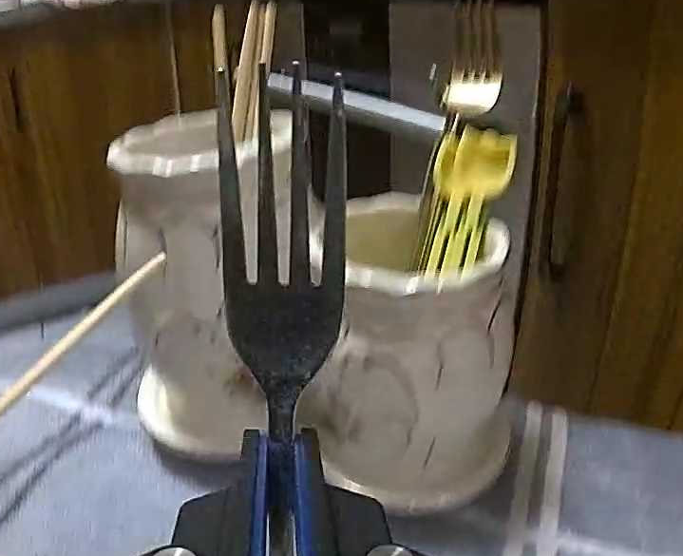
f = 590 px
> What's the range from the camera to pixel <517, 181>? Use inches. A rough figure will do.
18
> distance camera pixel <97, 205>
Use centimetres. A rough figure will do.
130
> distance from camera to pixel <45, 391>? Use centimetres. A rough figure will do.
32
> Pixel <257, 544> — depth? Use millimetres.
82
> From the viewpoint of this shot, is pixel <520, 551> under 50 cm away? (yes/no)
Yes
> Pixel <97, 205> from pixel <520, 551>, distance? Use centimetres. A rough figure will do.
129
